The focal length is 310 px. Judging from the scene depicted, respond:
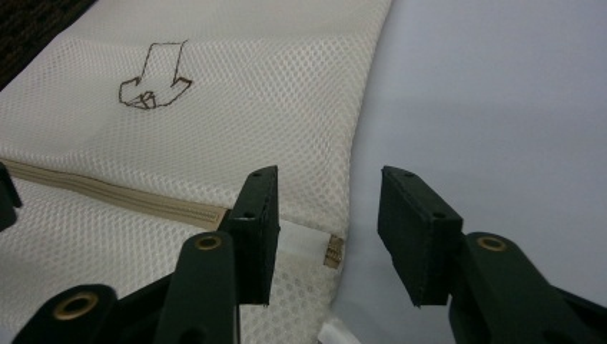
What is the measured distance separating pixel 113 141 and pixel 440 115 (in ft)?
0.603

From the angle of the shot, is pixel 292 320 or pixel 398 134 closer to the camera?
pixel 292 320

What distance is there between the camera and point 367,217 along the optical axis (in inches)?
5.11

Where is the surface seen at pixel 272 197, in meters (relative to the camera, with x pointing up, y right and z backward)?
(-0.007, -0.008, -0.085)

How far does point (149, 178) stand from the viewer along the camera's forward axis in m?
0.161

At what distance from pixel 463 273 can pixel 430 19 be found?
0.167 m

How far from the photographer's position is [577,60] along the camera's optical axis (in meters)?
0.145

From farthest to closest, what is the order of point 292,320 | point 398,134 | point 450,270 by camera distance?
point 398,134 → point 292,320 → point 450,270

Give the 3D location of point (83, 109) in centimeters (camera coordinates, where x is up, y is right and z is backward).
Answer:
(4.3, -15.3, -21.6)

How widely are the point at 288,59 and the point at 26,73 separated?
24.1 centimetres

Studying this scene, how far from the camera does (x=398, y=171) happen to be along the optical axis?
0.093 m

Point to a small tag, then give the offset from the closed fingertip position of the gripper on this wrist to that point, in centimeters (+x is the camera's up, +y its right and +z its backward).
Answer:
(331, 251), offset (-2.2, 0.1, 0.1)

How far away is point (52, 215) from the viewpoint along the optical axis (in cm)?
16.5

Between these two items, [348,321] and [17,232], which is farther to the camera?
[17,232]

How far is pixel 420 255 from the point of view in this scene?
0.073 meters

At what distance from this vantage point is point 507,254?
0.063m

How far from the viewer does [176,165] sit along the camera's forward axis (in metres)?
0.164

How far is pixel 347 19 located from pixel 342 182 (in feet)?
0.391
